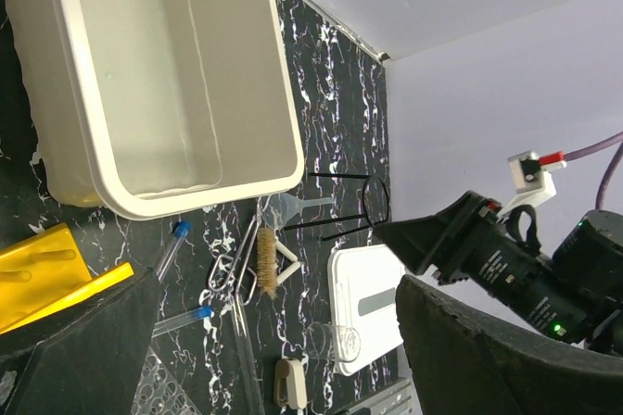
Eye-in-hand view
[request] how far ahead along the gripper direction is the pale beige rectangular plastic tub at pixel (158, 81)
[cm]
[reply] 33 centimetres.
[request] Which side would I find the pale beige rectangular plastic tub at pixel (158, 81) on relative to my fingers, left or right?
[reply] Left.
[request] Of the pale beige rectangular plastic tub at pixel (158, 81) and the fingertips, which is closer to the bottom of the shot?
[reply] The fingertips.
